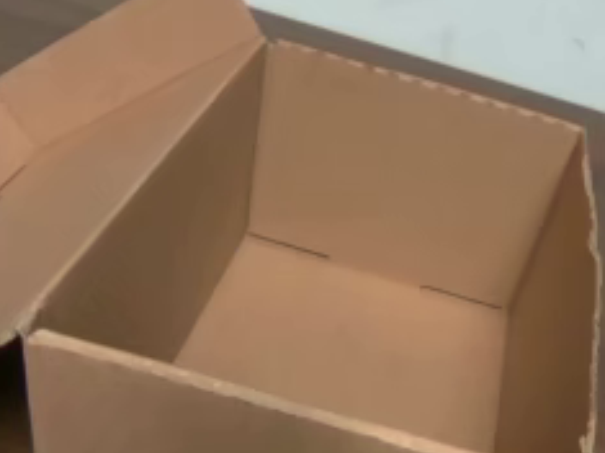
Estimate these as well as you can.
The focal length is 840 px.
the surface at [420, 60] depth estimate (centimetres) = 61.3
the surface at [243, 263] distance from viewpoint (centimetres) = 38.4
the surface at [238, 1] z-depth (centimetres) = 33.8
distance from camera to the surface at [536, 366] (centimetres) = 28.2
the surface at [135, 436] depth value (centimetres) = 20.5
